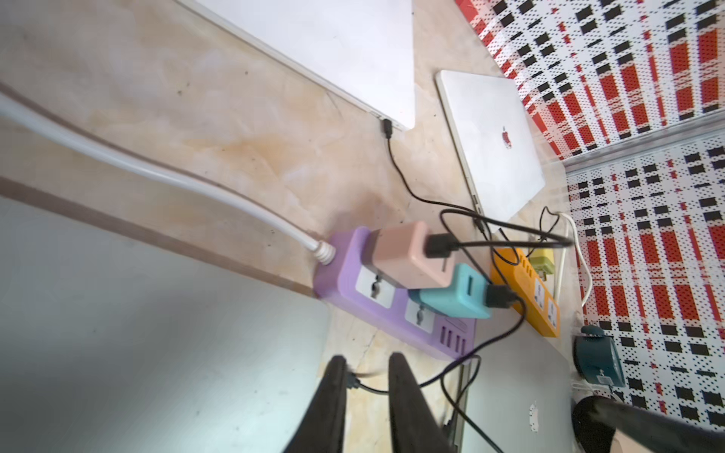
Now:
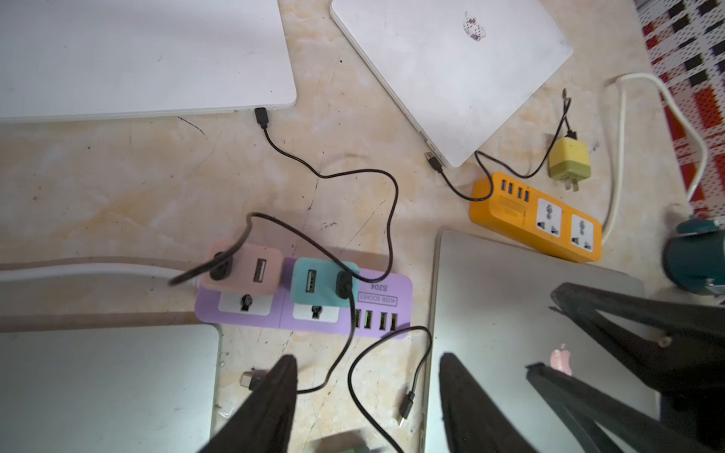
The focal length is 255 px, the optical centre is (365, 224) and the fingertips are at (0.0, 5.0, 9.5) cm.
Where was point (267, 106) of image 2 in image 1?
[395, 122]
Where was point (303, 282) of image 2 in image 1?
[464, 283]
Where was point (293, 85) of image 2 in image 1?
[414, 116]
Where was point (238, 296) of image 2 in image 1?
[372, 281]
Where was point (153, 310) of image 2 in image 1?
[265, 268]
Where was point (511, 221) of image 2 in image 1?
[523, 288]
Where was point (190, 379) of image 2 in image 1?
[299, 360]
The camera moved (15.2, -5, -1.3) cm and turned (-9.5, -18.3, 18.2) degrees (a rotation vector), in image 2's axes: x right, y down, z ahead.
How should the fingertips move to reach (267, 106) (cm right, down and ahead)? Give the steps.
Match in image 1: (395, 122)
Lens distortion: small
Without the rotation = (395, 122) rotated by (9.5, 18.3, -18.2) degrees = (441, 40)
Parallax in x = 441 − 267 = 174 px
Pixels from centre = 441 − 365 = 76 px
Depth = (focal length × move right − pixels from centre × move ahead) ÷ parallax = (255 × 15.2 − 76 × (-1.3)) ÷ 174 = (3876 − (-98.8)) ÷ 174 = 3974.8 ÷ 174 = 22.8 cm
Right of the camera ≈ -8.8 cm
Down from the camera ≈ -9.9 cm
Offset = (right, down, depth) − fingertips = (-8.8, -9.9, 22.8) − (0.0, 5.0, 9.5) = (-8.8, -14.9, 13.3) cm
Would closing now pinch that exact spot? no
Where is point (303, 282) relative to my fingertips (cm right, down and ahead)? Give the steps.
Match in image 1: (464, 283)
Lens distortion: small
Without the rotation = (464, 283) rotated by (9.5, 18.3, -18.2) degrees = (582, 193)
Parallax in x = 582 − 303 = 279 px
Pixels from centre = 582 − 365 = 217 px
Depth = (focal length × move right − pixels from centre × move ahead) ÷ parallax = (255 × 15.2 − 217 × (-1.3)) ÷ 279 = (3876 − (-282.1)) ÷ 279 = 4158.1 ÷ 279 = 14.9 cm
Right of the camera ≈ -3.6 cm
Down from the camera ≈ 3.2 cm
Offset = (right, down, depth) − fingertips = (-3.6, 3.2, 14.9) − (0.0, 5.0, 9.5) = (-3.6, -1.8, 5.4) cm
Would closing now pinch that exact spot? no
